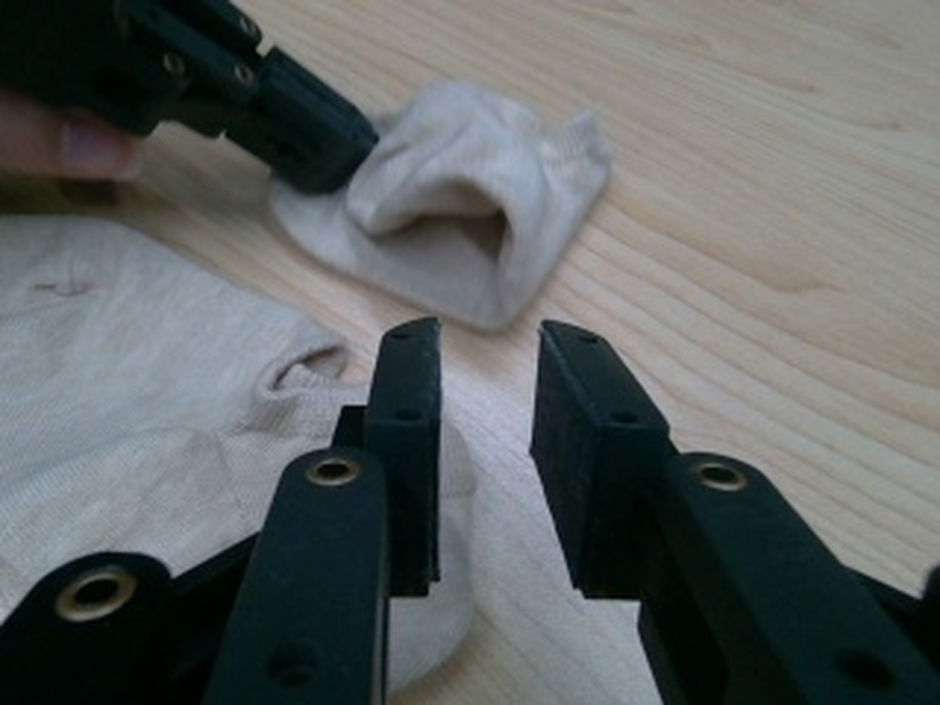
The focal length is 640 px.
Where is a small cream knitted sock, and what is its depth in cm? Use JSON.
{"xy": [453, 221], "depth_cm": 17.5}
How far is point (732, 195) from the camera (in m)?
0.21
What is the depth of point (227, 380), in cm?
16.0
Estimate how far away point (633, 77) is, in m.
0.25
